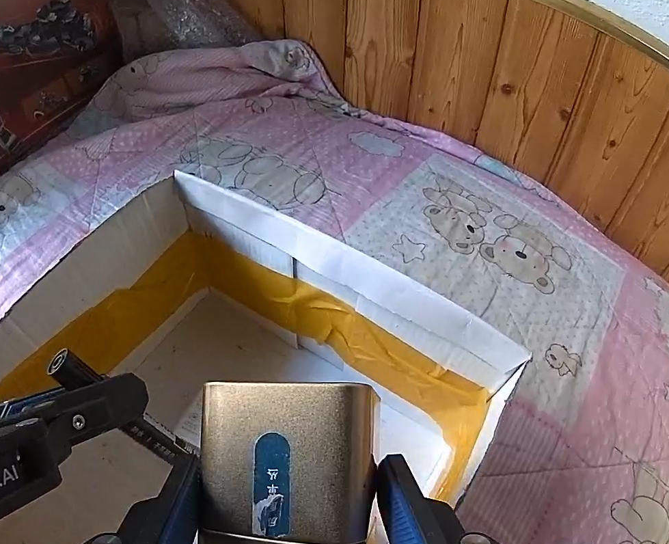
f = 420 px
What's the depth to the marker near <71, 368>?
Roughly 5.4 inches.

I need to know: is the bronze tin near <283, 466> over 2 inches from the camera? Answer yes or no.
yes

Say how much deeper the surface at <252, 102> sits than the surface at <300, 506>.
The surface at <252, 102> is 16.2 inches farther back.

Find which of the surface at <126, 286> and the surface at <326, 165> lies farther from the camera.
The surface at <326, 165>.

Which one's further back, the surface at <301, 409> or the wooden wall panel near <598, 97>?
The wooden wall panel near <598, 97> is the farther one.

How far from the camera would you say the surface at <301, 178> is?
Somewhere near 16.8 inches.

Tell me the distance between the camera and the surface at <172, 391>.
Somewhere near 10.7 inches.

